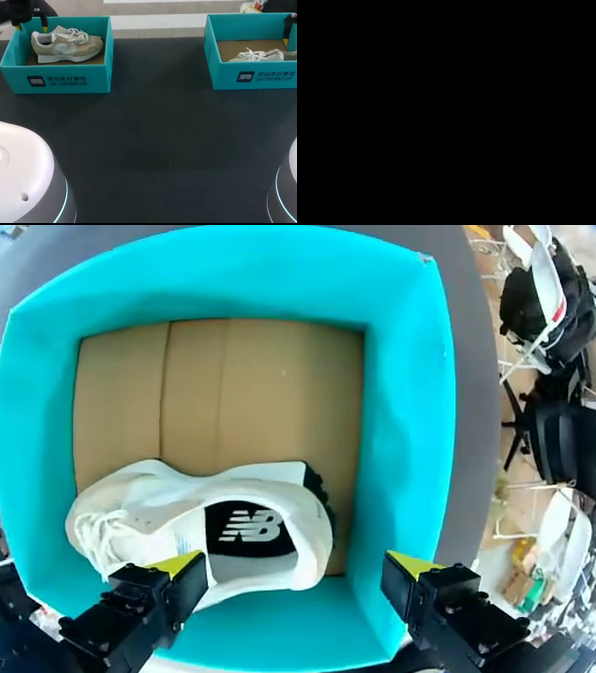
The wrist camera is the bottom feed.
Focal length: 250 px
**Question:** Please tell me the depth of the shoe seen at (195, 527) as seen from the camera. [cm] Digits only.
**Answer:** 14

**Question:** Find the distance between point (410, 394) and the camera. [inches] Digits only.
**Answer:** 6

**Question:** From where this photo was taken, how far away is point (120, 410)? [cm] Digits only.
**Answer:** 22

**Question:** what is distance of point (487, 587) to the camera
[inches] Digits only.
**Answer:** 48

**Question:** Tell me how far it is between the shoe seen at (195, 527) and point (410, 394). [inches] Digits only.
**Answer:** 7

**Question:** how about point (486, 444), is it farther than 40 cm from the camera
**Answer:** Nope.

